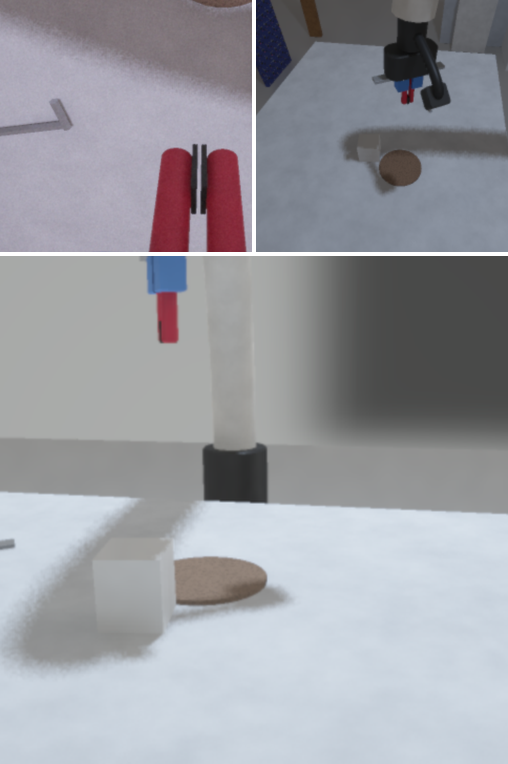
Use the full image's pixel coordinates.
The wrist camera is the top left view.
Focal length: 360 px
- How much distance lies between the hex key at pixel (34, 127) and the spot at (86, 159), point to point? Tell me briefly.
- 6.4 cm
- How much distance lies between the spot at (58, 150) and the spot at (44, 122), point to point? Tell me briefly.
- 3.8 cm
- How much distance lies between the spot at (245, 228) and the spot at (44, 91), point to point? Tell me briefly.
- 29.7 cm
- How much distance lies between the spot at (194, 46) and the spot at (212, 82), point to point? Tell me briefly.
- 3.8 cm
